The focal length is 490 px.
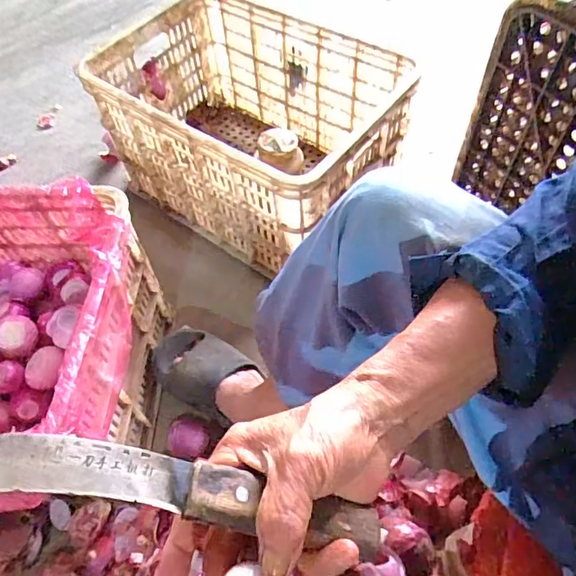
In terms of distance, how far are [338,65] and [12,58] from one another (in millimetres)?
983

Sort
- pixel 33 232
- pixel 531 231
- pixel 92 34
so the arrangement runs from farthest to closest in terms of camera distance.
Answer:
pixel 92 34 > pixel 33 232 > pixel 531 231

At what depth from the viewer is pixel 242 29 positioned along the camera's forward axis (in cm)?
97.3

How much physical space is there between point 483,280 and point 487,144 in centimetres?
41.3

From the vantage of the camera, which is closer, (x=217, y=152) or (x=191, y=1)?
(x=217, y=152)

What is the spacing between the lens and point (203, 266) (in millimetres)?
938

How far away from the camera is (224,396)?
0.712 m

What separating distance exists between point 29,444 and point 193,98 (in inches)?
38.65

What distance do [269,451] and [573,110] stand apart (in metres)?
0.490

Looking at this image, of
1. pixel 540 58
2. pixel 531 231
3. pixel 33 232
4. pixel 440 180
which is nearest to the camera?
pixel 531 231

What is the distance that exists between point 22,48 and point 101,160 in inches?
25.32

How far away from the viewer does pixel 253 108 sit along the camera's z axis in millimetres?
1134

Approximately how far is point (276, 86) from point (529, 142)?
1.979 ft

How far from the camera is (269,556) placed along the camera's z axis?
25.2cm

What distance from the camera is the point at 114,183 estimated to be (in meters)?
1.138

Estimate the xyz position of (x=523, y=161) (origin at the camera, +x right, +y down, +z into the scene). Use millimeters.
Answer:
(287, -154, 608)

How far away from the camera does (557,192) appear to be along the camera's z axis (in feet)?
1.136

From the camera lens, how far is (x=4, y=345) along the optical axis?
65.8 cm

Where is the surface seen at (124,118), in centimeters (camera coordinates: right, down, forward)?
(-29.1, -30.0, 86.0)

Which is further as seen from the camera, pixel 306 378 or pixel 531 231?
pixel 306 378

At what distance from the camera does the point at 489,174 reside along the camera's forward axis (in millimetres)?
678

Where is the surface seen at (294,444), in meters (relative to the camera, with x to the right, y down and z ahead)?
(0.003, 0.083, 0.267)

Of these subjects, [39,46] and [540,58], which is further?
[39,46]
